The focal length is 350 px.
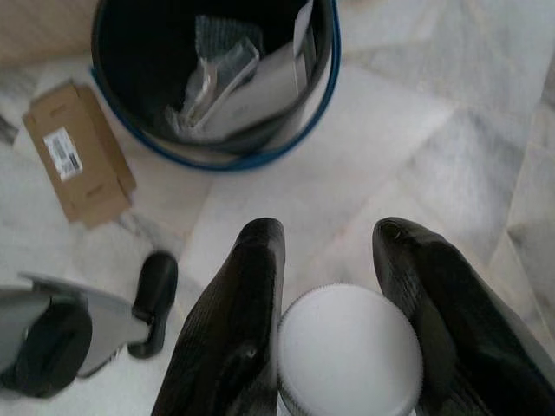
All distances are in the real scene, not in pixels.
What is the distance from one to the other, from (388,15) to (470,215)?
0.432 metres

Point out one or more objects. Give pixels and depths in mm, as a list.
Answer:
- white lid [349,351]: 64 mm

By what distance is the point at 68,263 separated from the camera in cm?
68.5

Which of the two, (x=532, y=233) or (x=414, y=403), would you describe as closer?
(x=414, y=403)

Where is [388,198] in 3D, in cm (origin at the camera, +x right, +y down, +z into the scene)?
(21.3, -0.9, 67.2)

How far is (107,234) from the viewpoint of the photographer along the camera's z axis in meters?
0.684

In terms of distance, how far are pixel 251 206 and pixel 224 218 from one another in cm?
5.7

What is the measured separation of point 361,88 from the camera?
0.693 m

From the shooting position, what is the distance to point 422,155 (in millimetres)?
680

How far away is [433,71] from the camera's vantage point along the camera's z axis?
695 mm

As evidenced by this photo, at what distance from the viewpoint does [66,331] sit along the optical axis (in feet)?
1.096

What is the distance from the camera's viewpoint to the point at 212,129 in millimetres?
584

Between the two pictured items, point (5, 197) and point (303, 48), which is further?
point (5, 197)

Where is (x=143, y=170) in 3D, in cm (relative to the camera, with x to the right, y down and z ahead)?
(-26.5, -6.4, 69.1)

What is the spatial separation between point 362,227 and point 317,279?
0.428 feet

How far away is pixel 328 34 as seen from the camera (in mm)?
430

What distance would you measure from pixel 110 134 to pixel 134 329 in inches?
15.33

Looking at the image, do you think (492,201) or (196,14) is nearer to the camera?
(196,14)
